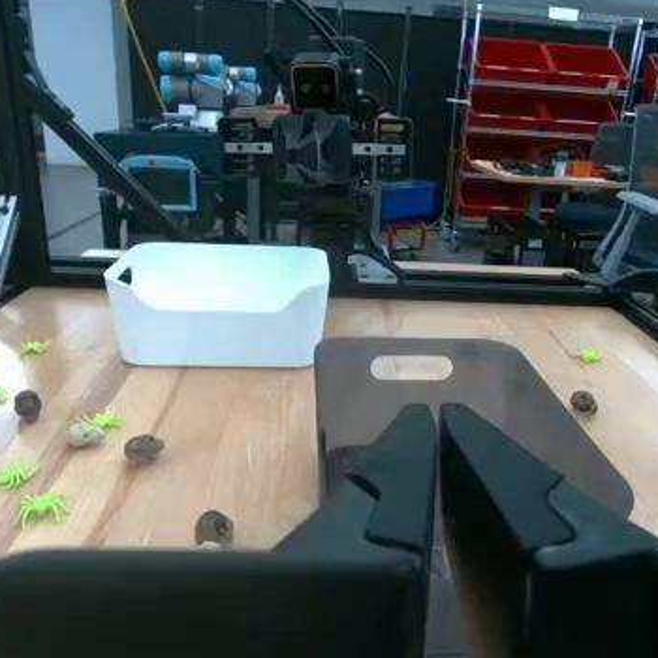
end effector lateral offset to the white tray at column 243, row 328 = 0.104 m left.
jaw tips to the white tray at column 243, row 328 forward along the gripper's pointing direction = 0.323 m.
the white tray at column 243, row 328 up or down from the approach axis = Down.
